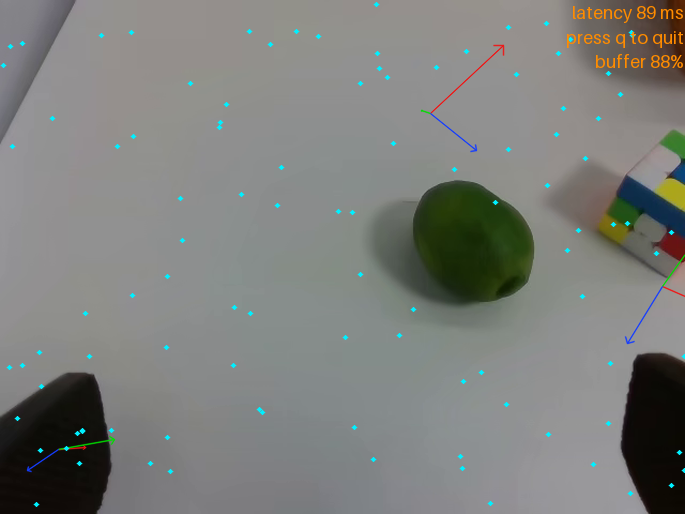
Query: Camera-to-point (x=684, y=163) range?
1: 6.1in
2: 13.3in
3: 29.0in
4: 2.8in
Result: 2
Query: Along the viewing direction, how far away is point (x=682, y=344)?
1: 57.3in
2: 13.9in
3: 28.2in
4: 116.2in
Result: 2
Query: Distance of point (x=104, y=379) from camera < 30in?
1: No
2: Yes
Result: 2
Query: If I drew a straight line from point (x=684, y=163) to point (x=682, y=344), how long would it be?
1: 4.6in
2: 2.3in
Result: 1
